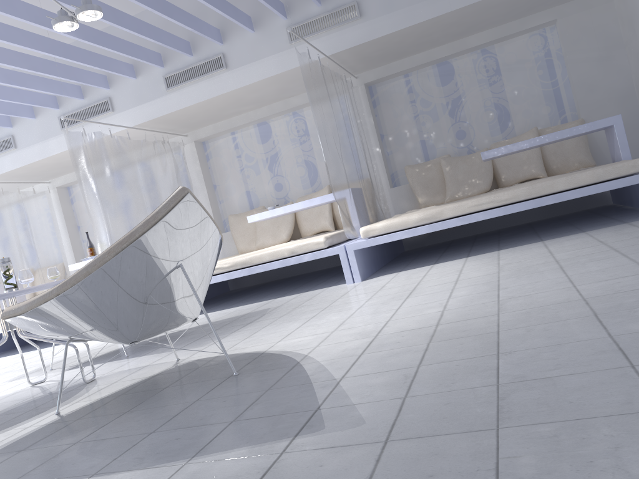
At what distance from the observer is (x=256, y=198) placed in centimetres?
680

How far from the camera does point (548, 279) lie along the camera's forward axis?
244cm

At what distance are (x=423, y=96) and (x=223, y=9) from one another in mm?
2397

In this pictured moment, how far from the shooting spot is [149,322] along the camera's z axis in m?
2.18

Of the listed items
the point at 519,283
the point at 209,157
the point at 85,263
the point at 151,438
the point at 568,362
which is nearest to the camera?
the point at 568,362

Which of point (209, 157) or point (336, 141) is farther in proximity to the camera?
point (209, 157)

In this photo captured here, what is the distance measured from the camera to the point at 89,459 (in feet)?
5.08

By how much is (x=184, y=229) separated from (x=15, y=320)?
28.8 inches

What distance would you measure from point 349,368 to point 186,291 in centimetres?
84

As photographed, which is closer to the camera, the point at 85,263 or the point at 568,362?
the point at 568,362

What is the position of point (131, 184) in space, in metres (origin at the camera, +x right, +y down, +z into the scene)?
(-1.88, -0.55, 5.52)

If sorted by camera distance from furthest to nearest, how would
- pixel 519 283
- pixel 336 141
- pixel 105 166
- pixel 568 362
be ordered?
pixel 105 166, pixel 336 141, pixel 519 283, pixel 568 362

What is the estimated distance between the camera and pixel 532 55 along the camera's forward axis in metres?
5.69

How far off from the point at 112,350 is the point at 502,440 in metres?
3.38

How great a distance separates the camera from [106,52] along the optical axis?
586 centimetres

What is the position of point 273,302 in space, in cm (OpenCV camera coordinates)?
(-35, 49, 426)

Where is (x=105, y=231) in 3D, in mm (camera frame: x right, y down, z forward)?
(-1938, -76, 5004)

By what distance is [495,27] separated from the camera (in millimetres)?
5585

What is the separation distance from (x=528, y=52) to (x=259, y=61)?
2.76 metres

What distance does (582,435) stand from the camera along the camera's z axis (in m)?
0.98

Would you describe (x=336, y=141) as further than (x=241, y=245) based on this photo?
No

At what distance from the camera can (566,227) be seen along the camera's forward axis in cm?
430

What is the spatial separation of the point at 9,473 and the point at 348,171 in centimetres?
370
